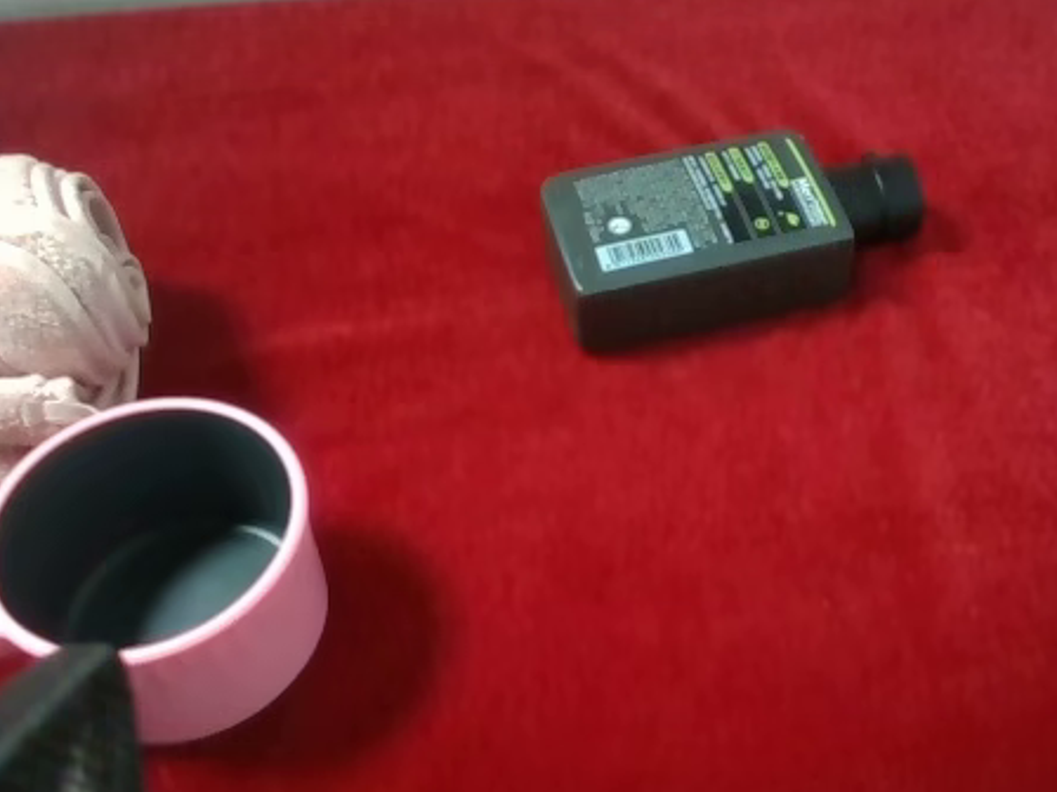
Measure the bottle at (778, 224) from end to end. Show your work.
Actual size ~ 14.0 cm
Edges: (553, 269), (921, 196)
Apparent size = sqrt((921 - 553)**2 + (269 - 196)**2) = 375 px
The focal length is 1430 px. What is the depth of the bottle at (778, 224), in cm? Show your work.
Depth = focal length * actual size / apparent size = 1430 * 14.0 / 375 = 53.4 cm
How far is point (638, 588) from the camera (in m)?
0.45
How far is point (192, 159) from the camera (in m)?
0.58
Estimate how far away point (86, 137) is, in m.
0.59
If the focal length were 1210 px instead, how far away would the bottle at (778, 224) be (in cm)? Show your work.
Depth = focal length * actual size / apparent size = 1210 * 14.0 / 375 = 45.2 cm
